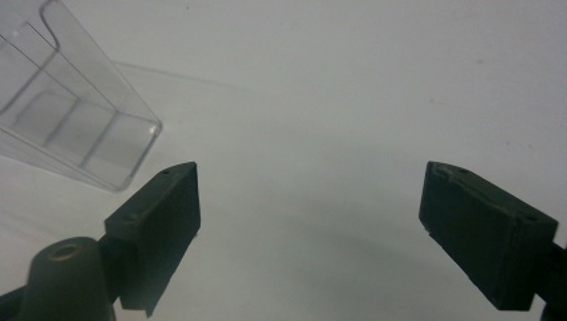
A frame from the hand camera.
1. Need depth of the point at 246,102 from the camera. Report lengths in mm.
approximately 219 mm
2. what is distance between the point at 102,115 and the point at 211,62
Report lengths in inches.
approximately 3.8 in
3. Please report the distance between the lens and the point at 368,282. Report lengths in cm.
approximately 15.4 cm
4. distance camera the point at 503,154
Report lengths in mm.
approximately 178 mm
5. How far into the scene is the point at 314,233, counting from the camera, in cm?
approximately 16.9 cm
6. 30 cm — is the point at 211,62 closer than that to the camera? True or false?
true
